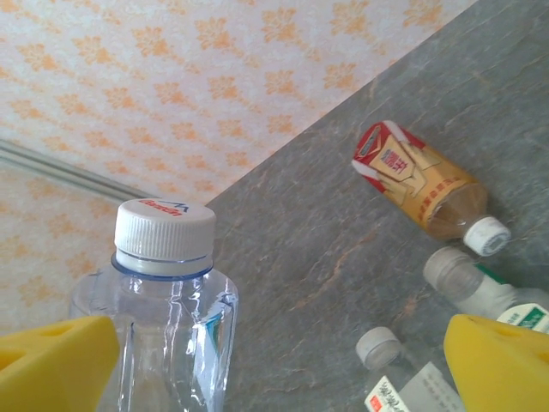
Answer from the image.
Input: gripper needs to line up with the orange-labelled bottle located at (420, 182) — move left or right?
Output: right
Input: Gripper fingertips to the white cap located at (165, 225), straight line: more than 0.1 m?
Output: No
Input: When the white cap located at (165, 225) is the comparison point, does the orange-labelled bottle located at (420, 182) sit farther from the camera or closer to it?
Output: farther
